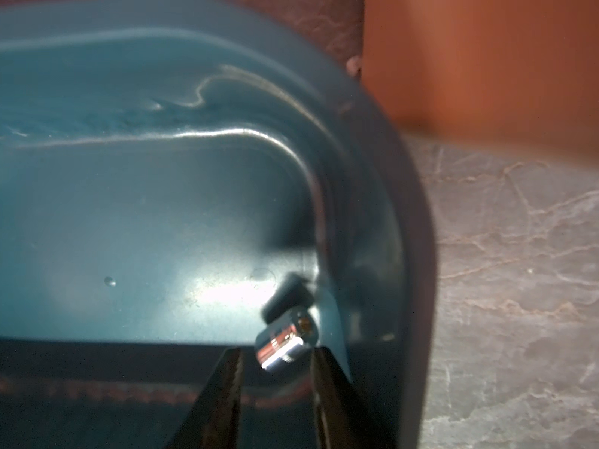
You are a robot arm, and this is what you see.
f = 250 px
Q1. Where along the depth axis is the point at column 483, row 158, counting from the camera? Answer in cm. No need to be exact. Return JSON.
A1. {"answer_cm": 11}

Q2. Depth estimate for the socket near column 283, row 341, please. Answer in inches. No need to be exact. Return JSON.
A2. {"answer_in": 5}

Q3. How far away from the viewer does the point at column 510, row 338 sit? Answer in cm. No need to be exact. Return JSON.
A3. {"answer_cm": 13}

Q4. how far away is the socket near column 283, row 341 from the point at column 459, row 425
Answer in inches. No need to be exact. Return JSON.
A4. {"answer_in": 5}

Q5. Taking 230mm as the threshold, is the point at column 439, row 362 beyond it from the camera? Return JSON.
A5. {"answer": false}

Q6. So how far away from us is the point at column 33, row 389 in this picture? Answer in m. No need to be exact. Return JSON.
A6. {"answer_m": 0.14}

